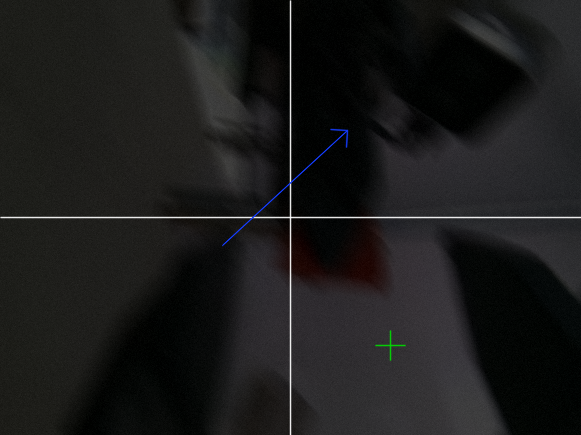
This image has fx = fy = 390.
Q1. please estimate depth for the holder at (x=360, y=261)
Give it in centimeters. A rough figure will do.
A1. approximately 11 centimeters

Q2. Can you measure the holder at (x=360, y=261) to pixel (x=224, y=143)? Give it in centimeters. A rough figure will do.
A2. approximately 8 centimeters

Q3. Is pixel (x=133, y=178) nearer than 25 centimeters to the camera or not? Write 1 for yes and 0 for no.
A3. 0

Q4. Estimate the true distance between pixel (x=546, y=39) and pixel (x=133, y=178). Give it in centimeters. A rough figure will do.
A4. approximately 40 centimeters

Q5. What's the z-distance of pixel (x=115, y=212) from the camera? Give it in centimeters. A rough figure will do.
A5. approximately 39 centimeters

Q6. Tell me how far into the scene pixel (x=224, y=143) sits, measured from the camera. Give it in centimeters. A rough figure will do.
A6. approximately 15 centimeters

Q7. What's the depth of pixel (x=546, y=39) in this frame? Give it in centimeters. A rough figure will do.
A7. approximately 14 centimeters

